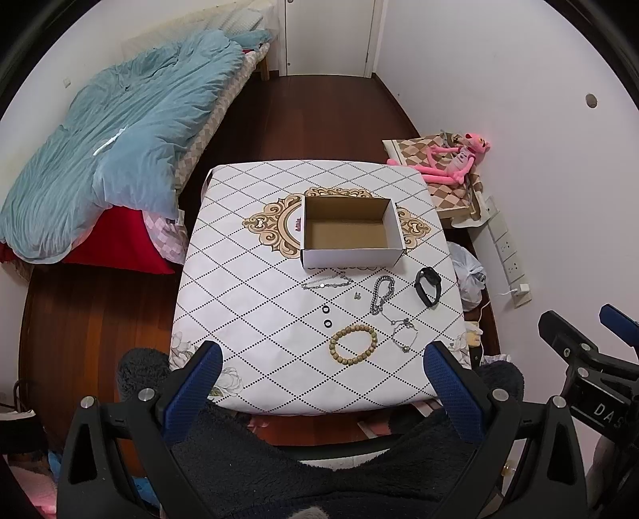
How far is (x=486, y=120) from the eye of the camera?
69.0cm

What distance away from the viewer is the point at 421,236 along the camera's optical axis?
0.511 metres

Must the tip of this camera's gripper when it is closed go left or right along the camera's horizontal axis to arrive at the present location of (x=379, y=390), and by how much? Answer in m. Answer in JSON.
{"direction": "right", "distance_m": 0.099}

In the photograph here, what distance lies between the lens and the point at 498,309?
30.56 inches

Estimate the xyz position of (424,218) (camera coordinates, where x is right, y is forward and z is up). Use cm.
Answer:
(24.4, 53.4, 12.4)

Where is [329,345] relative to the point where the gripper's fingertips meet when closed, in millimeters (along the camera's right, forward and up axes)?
(15, 269, -91)

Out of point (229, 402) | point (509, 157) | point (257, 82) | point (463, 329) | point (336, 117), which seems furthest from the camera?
point (257, 82)

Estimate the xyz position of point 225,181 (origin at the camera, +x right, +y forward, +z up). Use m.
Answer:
(-0.244, 0.562, 0.227)

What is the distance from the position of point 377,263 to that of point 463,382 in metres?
0.390

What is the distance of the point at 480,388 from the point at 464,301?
0.901m

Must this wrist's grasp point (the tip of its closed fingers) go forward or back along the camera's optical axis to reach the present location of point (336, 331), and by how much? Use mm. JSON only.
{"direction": "forward", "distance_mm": 284}

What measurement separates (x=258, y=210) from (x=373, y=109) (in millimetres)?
1654

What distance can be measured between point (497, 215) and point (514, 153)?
0.851 ft

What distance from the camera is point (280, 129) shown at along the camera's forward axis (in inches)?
55.14

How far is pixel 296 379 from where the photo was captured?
376 mm

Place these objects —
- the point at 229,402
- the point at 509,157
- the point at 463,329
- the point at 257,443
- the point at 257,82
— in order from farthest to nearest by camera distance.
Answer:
the point at 257,82 → the point at 509,157 → the point at 463,329 → the point at 229,402 → the point at 257,443

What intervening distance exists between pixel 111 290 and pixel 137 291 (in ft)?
0.634

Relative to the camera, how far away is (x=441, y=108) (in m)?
0.990

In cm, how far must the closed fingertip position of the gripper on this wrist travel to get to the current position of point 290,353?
28.9

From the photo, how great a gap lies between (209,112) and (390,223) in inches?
30.55

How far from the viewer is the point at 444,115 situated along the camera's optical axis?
987 millimetres

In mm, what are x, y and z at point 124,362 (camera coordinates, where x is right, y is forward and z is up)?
(-350, 310, -164)

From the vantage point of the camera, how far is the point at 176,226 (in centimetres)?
58.0

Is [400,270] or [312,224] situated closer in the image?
[400,270]

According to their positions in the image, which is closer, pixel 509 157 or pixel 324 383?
pixel 324 383

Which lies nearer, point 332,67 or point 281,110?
point 281,110

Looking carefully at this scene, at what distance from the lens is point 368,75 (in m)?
1.909
